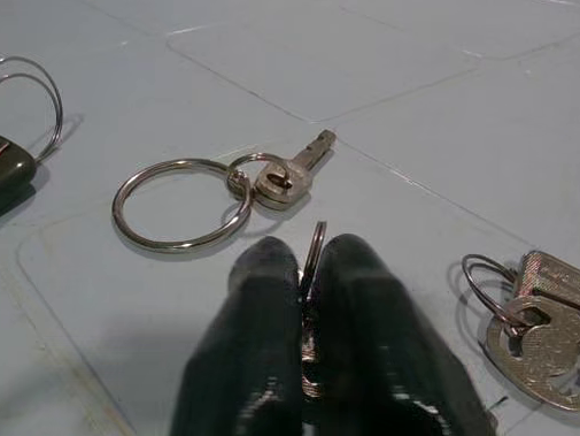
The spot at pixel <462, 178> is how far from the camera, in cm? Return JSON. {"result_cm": 16.7}
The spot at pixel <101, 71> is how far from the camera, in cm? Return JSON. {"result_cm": 21.7}
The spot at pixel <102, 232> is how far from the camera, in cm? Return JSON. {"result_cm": 13.8}
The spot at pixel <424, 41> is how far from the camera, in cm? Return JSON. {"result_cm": 25.8}
